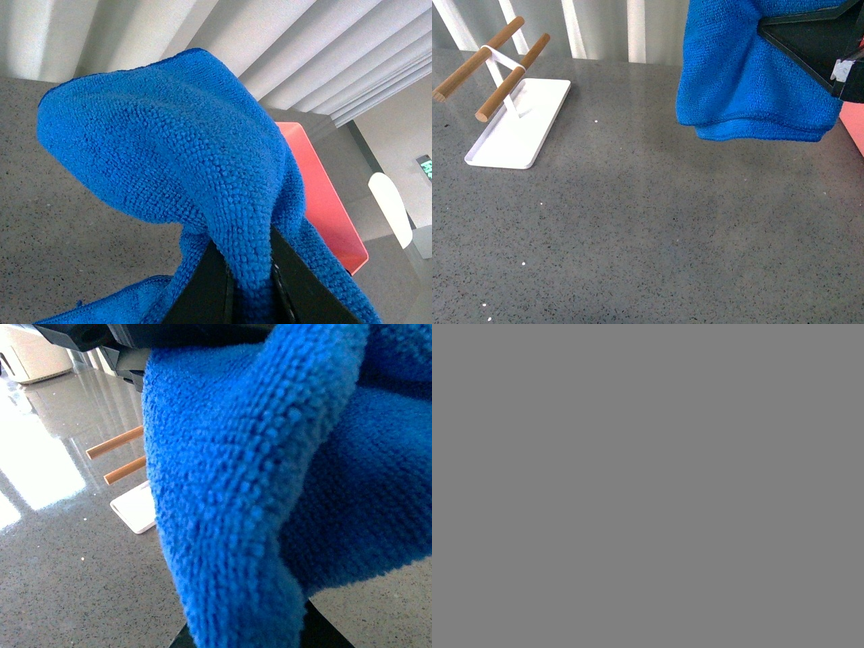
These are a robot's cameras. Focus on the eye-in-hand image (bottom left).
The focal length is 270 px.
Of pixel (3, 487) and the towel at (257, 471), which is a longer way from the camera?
pixel (3, 487)

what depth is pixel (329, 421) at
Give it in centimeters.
6.0

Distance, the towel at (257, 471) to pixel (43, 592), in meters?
0.429

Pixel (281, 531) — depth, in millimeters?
69

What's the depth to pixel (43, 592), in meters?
0.374

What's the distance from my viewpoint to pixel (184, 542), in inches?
2.5

